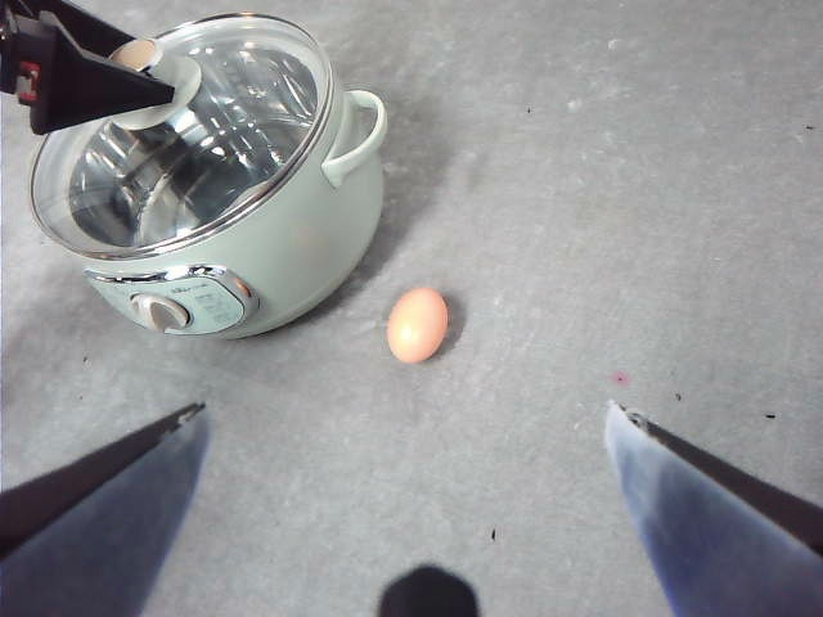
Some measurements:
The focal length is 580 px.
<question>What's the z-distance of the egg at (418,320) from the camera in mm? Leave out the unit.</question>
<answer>410</answer>
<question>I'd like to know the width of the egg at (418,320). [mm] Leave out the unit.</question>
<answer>43</answer>
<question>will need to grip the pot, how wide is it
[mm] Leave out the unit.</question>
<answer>234</answer>
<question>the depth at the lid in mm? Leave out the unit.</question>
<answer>483</answer>
